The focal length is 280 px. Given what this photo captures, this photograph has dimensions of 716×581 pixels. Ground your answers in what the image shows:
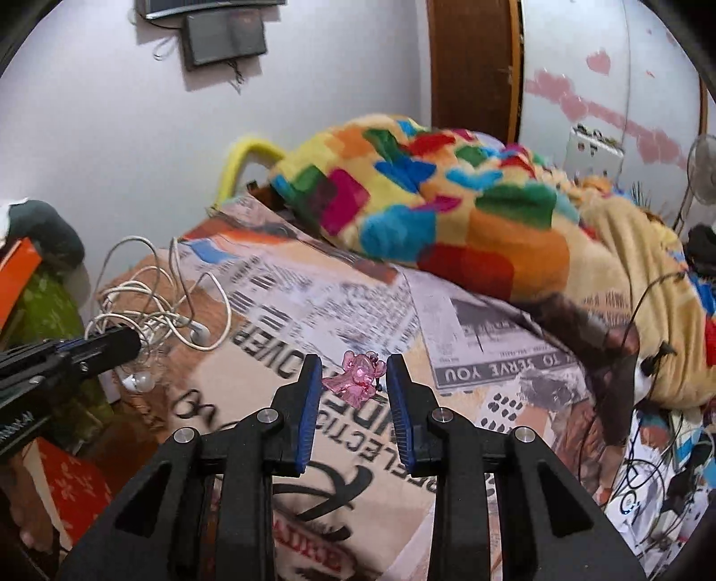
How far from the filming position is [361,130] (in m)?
0.71

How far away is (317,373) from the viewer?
4.18 inches

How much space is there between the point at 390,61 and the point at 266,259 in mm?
2197

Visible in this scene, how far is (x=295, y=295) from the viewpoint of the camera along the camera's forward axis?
1.347 feet

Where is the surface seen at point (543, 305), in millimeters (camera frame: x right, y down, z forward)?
(294, 15, 341)

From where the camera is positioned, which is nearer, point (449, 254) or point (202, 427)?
point (202, 427)

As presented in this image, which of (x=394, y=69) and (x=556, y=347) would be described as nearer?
(x=556, y=347)

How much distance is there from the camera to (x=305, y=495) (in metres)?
0.22

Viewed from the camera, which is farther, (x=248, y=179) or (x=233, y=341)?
(x=248, y=179)

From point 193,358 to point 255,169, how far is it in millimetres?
1219

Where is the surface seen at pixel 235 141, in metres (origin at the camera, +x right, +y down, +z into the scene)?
(-0.546, -0.742, 1.094)

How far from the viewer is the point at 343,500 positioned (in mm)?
209

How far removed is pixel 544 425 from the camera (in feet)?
0.75

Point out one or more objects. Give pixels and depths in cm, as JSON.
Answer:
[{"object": "newspaper-print bedsheet", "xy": [448, 340], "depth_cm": 32.5}, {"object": "small pink translucent plastic charm", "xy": [356, 380], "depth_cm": 11.9}]

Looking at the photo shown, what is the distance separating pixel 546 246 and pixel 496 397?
26.2cm

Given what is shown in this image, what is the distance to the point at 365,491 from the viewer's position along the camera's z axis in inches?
8.42

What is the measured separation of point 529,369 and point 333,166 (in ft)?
2.05

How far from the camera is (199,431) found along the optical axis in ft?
0.94
